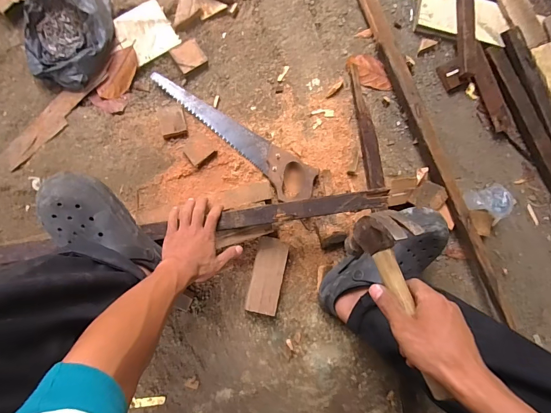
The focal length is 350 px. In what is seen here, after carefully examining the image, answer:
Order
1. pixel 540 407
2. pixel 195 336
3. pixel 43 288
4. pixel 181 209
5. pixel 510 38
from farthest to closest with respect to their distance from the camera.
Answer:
1. pixel 510 38
2. pixel 195 336
3. pixel 181 209
4. pixel 540 407
5. pixel 43 288

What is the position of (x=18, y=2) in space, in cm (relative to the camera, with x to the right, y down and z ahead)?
(-51.7, -40.8, 67.7)

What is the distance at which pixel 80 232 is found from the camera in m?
0.508

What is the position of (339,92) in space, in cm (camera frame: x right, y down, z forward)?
(13.5, -24.7, 77.3)

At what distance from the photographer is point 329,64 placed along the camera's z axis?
0.774 m

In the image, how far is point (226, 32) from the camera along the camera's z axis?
2.513 feet

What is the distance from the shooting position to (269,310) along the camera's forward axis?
667 mm

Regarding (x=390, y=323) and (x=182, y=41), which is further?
(x=182, y=41)

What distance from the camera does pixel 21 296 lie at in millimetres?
338

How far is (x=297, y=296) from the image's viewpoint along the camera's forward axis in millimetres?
722

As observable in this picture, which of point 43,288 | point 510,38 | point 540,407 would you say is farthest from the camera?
point 510,38

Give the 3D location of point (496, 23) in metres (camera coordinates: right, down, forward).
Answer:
(0.488, -0.407, 0.817)

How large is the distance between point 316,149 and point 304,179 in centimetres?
7.8

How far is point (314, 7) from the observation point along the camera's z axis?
809mm

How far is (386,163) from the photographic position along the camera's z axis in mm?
779

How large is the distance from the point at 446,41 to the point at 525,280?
1.827 feet

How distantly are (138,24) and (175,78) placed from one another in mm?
126

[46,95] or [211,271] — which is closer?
[211,271]

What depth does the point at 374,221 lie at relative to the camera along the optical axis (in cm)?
41.1

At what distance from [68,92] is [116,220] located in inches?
14.10

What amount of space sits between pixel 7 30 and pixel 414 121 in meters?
0.866

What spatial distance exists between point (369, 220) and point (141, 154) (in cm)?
50.2

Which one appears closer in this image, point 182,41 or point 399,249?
point 399,249
